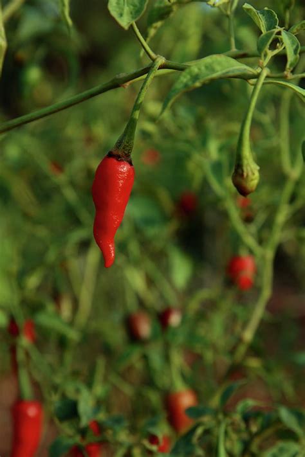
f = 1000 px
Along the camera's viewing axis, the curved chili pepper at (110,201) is 0.28 m out.
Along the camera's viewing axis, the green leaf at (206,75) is 0.25 m out.
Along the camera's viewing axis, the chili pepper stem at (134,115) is 0.27 m out.
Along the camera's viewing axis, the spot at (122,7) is 0.28 m out.
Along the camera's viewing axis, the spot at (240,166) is 0.26 m out.
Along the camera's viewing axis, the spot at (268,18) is 0.28 m out.
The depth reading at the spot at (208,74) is 0.25 m.
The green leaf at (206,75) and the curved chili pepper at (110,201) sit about 0.05 m from each other.
